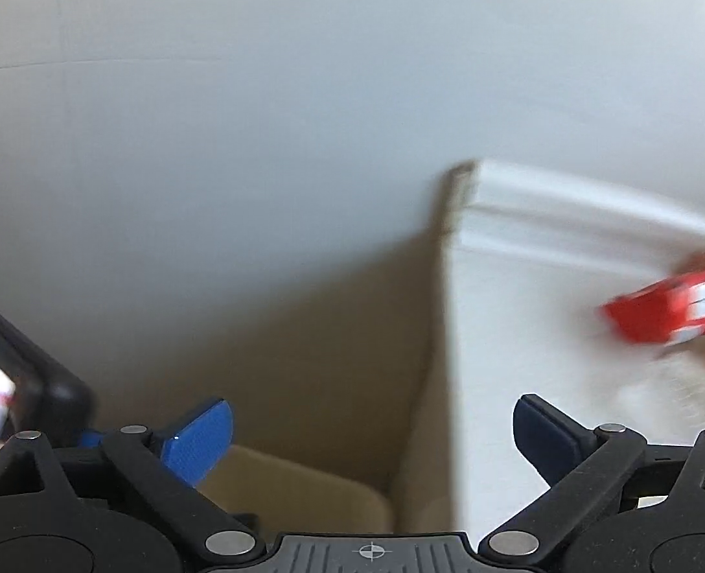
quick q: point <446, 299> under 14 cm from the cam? no
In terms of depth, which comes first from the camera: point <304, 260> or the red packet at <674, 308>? Pretty sure it's the red packet at <674, 308>.
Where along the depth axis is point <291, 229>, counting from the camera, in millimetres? 380 mm, roughly.
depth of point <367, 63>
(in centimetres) Estimated at 29.3 cm.
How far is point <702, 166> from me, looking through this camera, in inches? Maybe 11.8 in.
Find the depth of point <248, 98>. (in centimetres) 31.6 cm, roughly.
